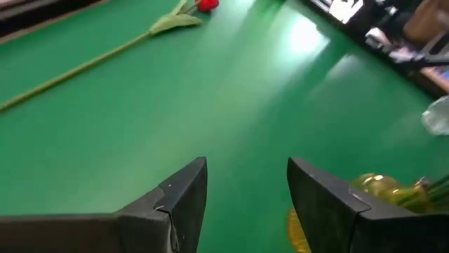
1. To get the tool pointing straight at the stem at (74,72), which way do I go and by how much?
left by 16.5 centimeters and up by 3.1 centimeters
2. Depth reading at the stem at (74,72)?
22.7 centimeters
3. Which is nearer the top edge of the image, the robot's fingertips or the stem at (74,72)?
the stem at (74,72)
